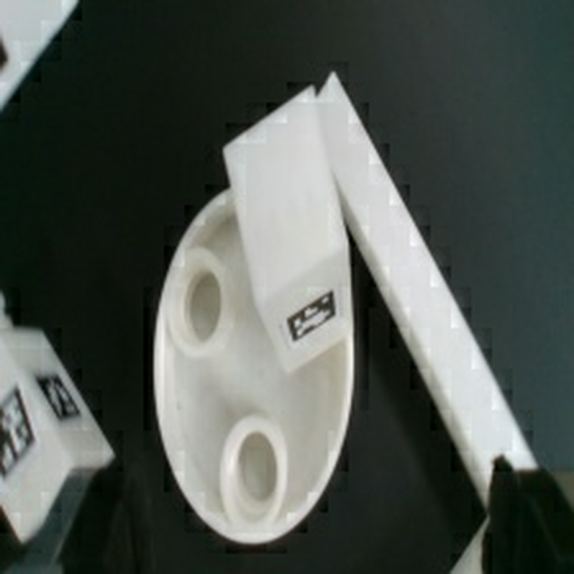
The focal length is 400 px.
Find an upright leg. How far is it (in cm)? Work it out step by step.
Pixel: (288, 206)
Edges: (242, 242), (342, 221)
Span in the image = sqrt((342 - 242)**2 + (242 - 221)**2) = 102 px
Actual span ~ 3.6 cm
Distance from the camera = focal length * actual span / span in the image = 400 * 3.6 / 102 = 14.1 cm
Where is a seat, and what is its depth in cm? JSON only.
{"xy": [193, 385], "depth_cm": 22.3}
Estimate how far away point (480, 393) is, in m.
0.193
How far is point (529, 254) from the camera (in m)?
0.224
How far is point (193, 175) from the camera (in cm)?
24.1
